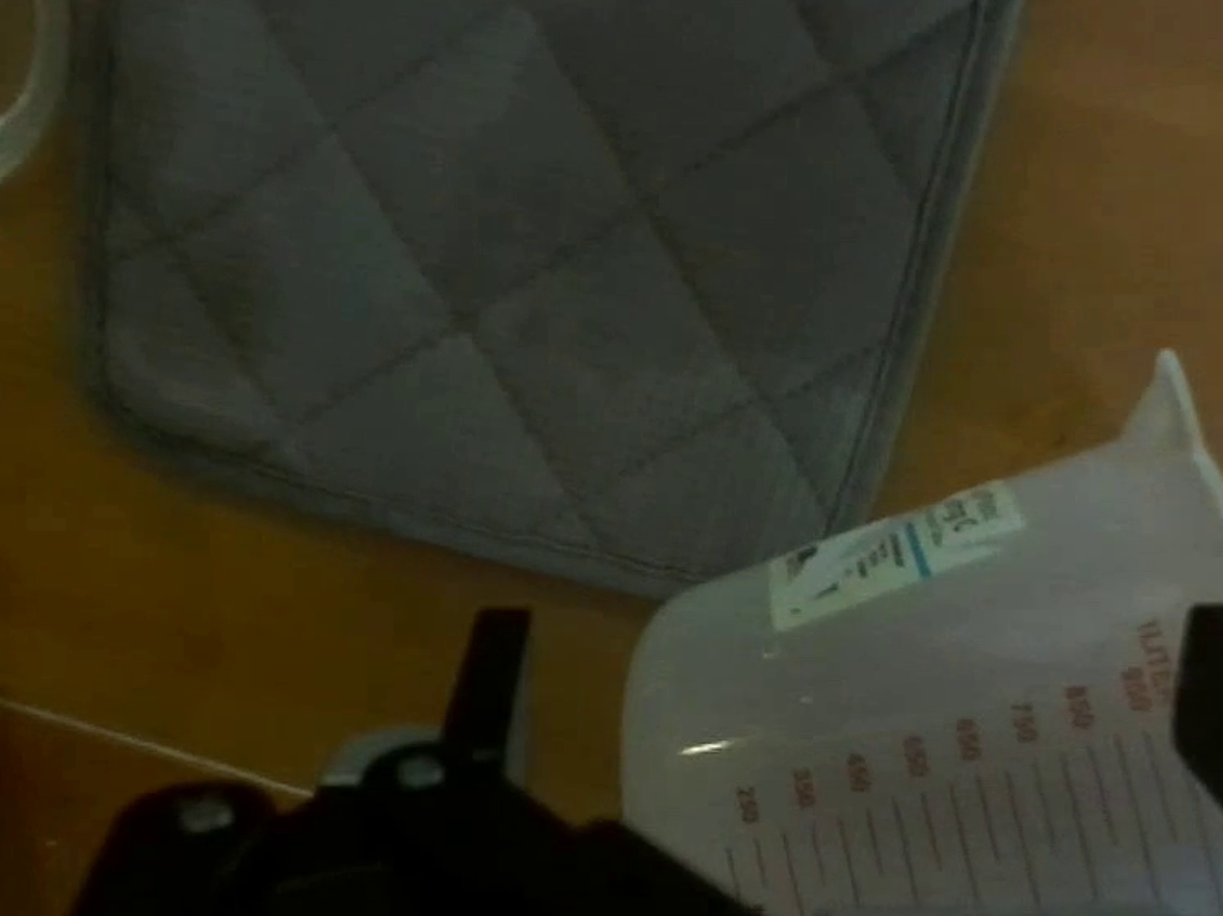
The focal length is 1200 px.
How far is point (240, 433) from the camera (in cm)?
31.0
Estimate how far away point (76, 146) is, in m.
0.296
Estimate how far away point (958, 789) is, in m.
0.196
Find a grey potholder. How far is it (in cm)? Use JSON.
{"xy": [538, 149], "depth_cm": 28.2}
